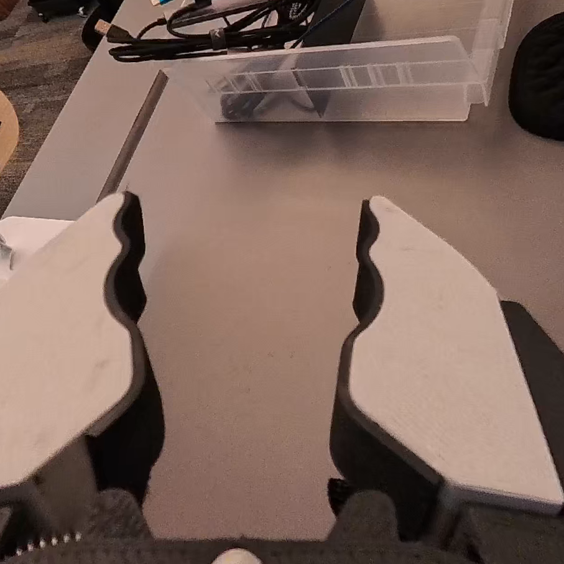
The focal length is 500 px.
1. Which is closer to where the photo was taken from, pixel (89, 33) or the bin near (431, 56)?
The nearer one is the bin near (431, 56).
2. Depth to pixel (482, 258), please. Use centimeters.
I'd say 37.0 centimeters.
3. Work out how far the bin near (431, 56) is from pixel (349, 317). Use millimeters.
Around 201 millimeters, point to point.
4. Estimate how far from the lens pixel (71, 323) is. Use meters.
Pixel (71, 323) sits about 0.085 meters away.
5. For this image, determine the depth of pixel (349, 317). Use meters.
Close to 0.390 meters.
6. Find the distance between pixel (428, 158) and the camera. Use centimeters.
About 41.9 centimeters.
